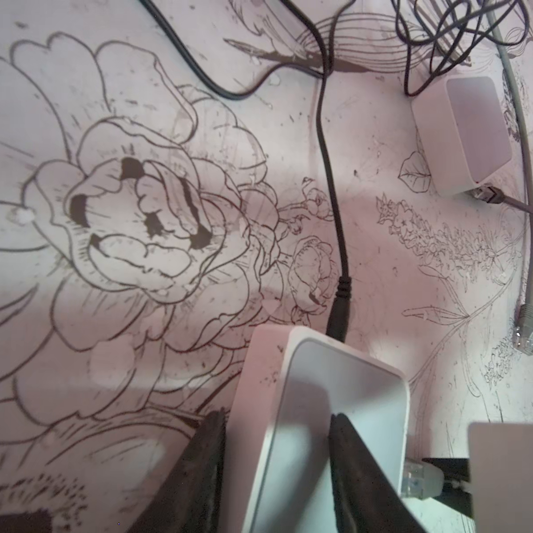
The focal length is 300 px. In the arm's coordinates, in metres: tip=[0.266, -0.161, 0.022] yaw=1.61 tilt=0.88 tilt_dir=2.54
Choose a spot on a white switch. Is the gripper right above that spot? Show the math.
White switch: pixel (329, 378)
Where the gripper would land: (275, 433)
Gap right in the image ≈ 0.015 m
Gap up in the image ≈ 0.015 m
Image right, in the arm's axes = (cos(yaw), sin(yaw)) = (cos(1.61), sin(1.61)) = (-0.039, 0.999)
Image up, in the arm's axes = (-sin(yaw), cos(yaw)) = (-0.999, -0.039)
Move = gap right × image right + gap up × image up = 0.015 × (-0.039, 0.999) + 0.015 × (-0.999, -0.039) = (-0.016, 0.014) m
New position = tip + move = (0.266, -0.161) + (-0.016, 0.014) = (0.250, -0.147) m
Length of the move = √((-0.016)² + 0.014²) = 0.021 m
Lined up (within 0.02 m)? 0.021 ≥ 0.02, so no
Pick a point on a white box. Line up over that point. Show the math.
White box: pixel (463, 138)
Where the gripper would land: (275, 433)
Gap right in the image ≈ 0.140 m
Gap up in the image ≈ 0.140 m
Image right, in the arm's axes = (cos(yaw), sin(yaw)) = (cos(1.61), sin(1.61)) = (-0.039, 0.999)
Image up, in the arm's axes = (-sin(yaw), cos(yaw)) = (-0.999, -0.039)
Move = gap right × image right + gap up × image up = 0.140 × (-0.039, 0.999) + 0.140 × (-0.999, -0.039) = (-0.145, 0.134) m
New position = tip + move = (0.266, -0.161) + (-0.145, 0.134) = (0.121, -0.027) m
Length of the move = √((-0.145)² + 0.134²) = 0.197 m
Lined up before moving (within 0.02 m)? 0.197 ≥ 0.02, so no
